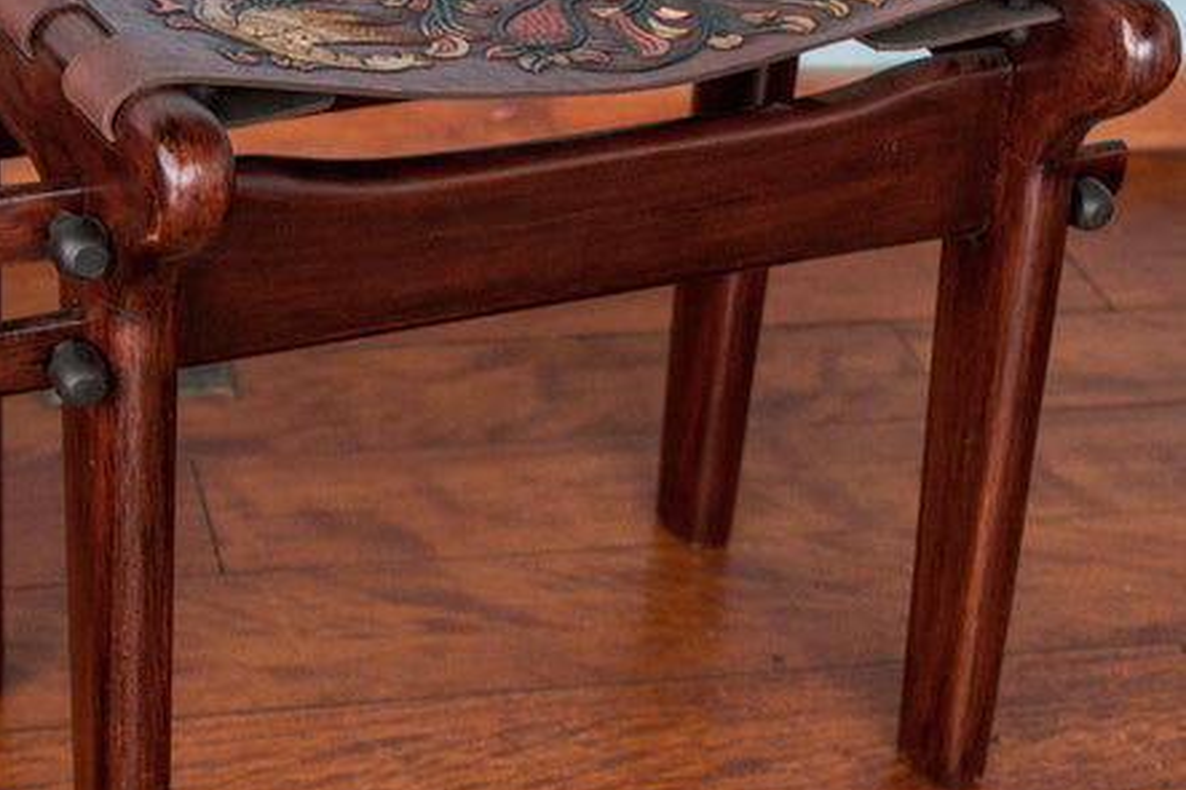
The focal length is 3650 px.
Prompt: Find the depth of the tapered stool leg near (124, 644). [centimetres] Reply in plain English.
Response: The tapered stool leg near (124, 644) appears at a camera distance of 125.1 centimetres.

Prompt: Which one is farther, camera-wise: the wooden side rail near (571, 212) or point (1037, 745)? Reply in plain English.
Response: Comparing point (1037, 745) and the wooden side rail near (571, 212), the more distant object is point (1037, 745).

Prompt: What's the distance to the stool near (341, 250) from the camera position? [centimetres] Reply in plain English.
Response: From the viewpoint of this photo, the stool near (341, 250) is 122.7 centimetres away.

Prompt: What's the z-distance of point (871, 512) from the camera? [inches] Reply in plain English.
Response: The range from the camera to point (871, 512) is 65.2 inches.

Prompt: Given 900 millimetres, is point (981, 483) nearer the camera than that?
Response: no

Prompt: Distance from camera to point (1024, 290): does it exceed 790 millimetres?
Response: yes

